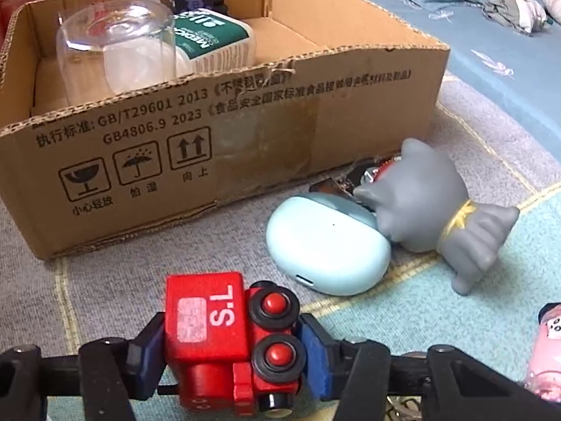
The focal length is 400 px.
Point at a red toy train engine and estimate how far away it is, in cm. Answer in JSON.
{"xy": [234, 352], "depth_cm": 12.5}
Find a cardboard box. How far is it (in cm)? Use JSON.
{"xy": [342, 81], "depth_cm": 18.0}
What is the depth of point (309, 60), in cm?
16.4
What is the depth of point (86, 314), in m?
0.169
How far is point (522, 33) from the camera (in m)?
0.823
